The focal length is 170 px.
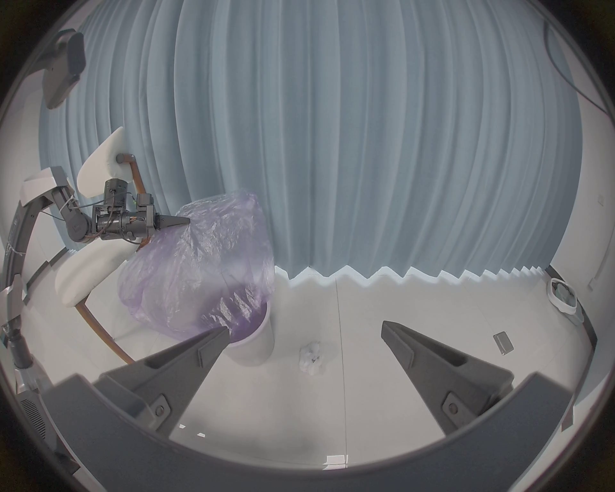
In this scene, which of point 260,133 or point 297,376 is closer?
point 297,376

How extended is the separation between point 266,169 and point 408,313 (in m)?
0.82

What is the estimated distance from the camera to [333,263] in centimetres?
76.5

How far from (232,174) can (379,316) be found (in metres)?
0.79

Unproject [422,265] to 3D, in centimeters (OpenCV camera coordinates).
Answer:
(59.5, 9.2, 75.3)

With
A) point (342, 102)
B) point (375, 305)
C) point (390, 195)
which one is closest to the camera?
point (342, 102)

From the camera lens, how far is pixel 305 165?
0.58 metres

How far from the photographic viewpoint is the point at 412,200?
0.59 metres

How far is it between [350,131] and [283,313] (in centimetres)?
72.4

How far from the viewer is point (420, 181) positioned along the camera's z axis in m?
0.54

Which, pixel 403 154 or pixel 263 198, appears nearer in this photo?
pixel 403 154

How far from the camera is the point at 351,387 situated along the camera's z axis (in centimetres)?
40.8

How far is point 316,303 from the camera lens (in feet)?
2.27

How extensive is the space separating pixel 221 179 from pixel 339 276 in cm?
70.5

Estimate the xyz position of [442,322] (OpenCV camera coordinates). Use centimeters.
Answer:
(56.1, 31.1, 53.5)

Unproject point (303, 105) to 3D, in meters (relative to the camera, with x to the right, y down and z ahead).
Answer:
(-0.012, -0.488, 0.468)

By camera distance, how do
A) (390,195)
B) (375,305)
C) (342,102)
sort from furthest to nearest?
(375,305), (390,195), (342,102)

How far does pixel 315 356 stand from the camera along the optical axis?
0.46 m

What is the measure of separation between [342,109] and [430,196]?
455 mm

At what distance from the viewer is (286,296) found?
2.398ft

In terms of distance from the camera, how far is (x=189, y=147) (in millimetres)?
487

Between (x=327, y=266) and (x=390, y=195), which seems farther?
(x=327, y=266)

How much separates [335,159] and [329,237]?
300mm
